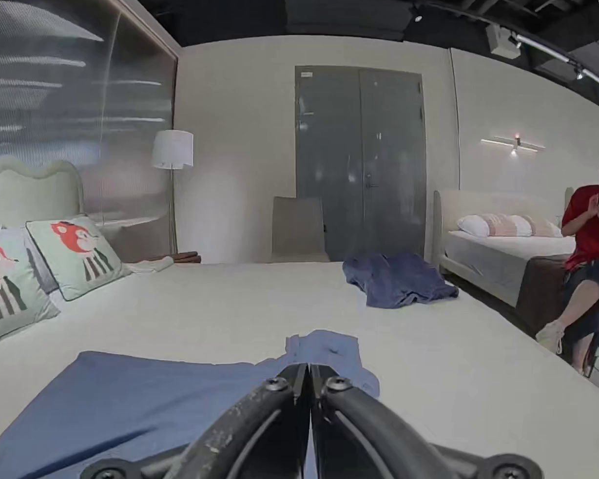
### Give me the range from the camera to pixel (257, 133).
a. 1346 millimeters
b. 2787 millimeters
b

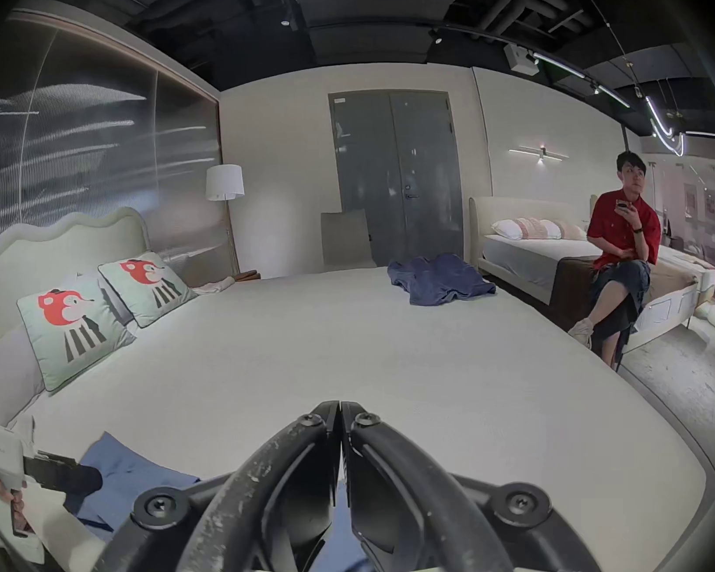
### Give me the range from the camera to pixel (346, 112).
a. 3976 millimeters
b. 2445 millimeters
b

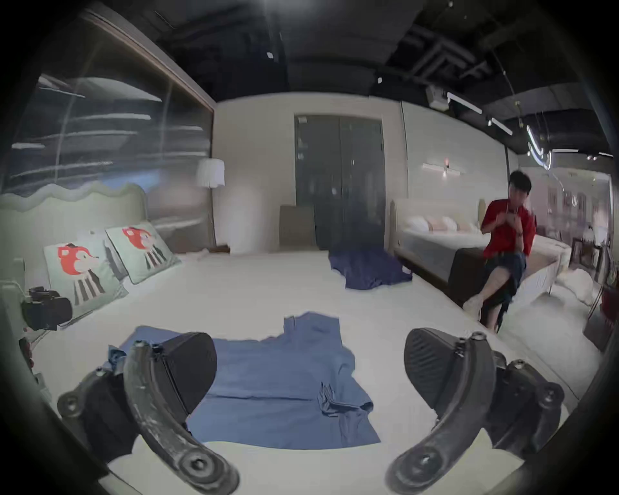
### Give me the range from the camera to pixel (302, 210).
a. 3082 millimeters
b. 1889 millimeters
b

